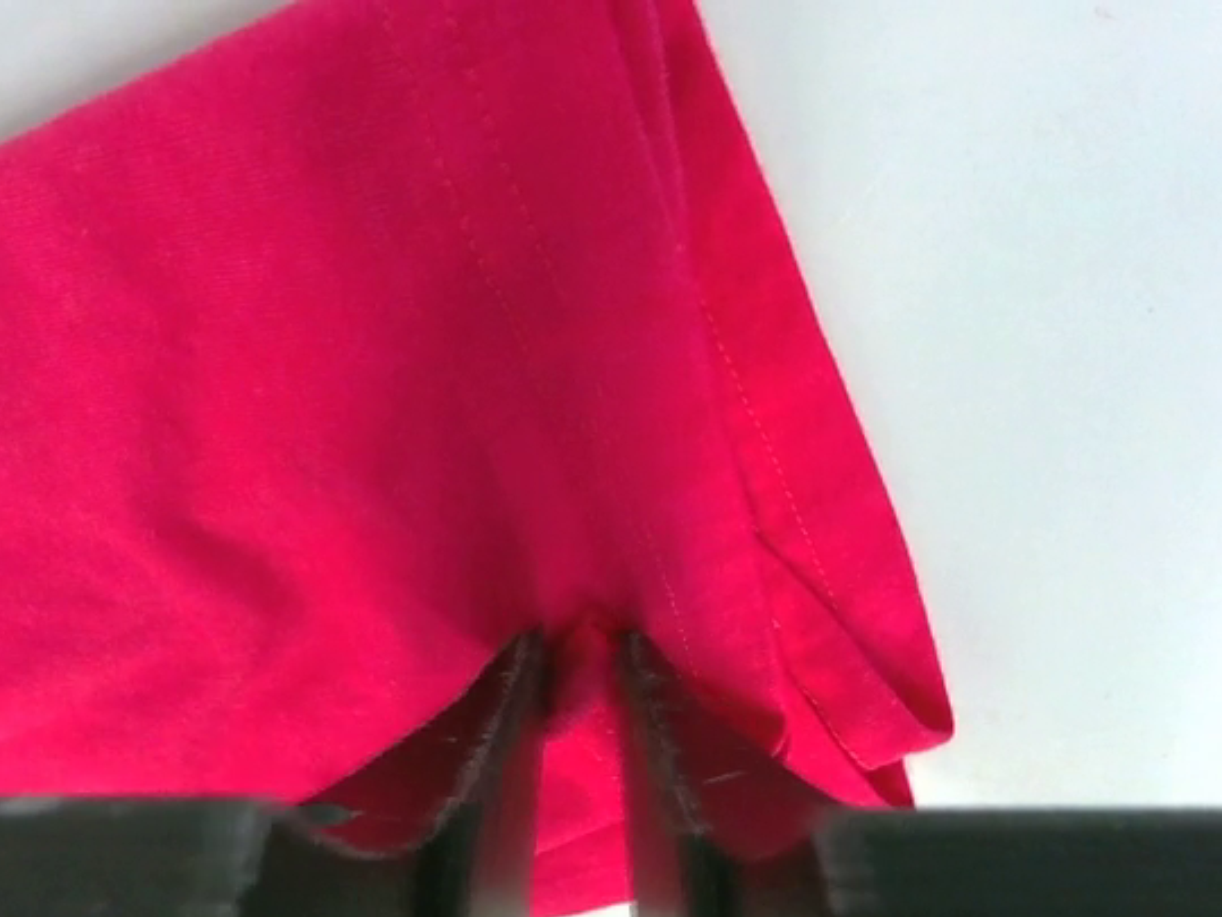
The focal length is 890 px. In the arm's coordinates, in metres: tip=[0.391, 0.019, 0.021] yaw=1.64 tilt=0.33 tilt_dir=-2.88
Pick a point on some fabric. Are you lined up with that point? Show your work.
Fabric: pixel (376, 345)
Spot straight below the gripper: (577, 647)
Gap right in the image: about -0.024 m
Gap up in the image: about 0.056 m
Image right, in the arm's axes = (cos(yaw), sin(yaw)) = (cos(1.64), sin(1.64)) = (-0.069, 0.998)
Image up, in the arm's axes = (-sin(yaw), cos(yaw)) = (-0.998, -0.069)
Move = gap right * image right + gap up * image up = -0.024 * (-0.069, 0.998) + 0.056 * (-0.998, -0.069) = (-0.054, -0.028) m
Target = tip + move = (0.391, 0.019) + (-0.054, -0.028) = (0.337, -0.009) m
Length of the move = sqrt((-0.054)^2 + (-0.028)^2) = 0.061 m
Lined up (within 0.02 m)? 0.061 >= 0.02, so no
